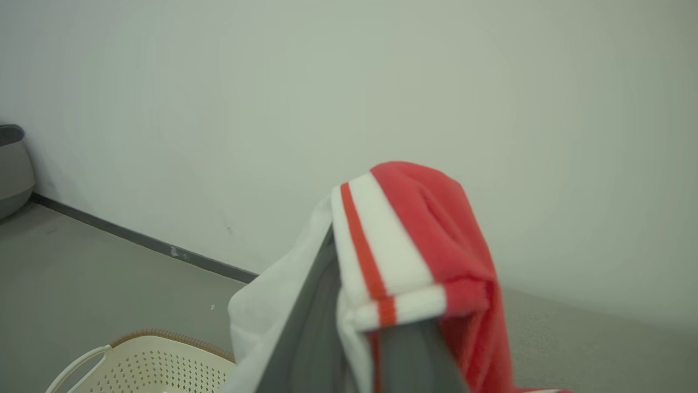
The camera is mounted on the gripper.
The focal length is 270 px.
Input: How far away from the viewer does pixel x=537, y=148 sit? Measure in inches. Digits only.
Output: 17.7
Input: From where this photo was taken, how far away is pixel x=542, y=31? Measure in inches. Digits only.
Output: 15.0
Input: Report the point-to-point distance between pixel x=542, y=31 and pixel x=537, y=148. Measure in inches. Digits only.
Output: 6.9
